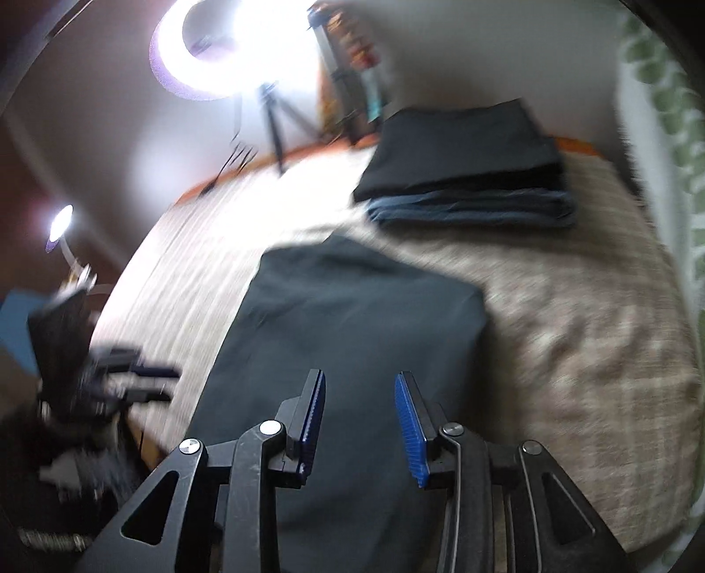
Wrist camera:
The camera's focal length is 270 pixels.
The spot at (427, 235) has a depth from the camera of 0.28 m.
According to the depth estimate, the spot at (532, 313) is 0.20 m from the camera.
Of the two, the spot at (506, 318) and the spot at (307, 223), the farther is the spot at (307, 223).
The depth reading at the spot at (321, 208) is 0.37 m.
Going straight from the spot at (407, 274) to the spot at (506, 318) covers 0.09 m.
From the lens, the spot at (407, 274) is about 0.23 m away.
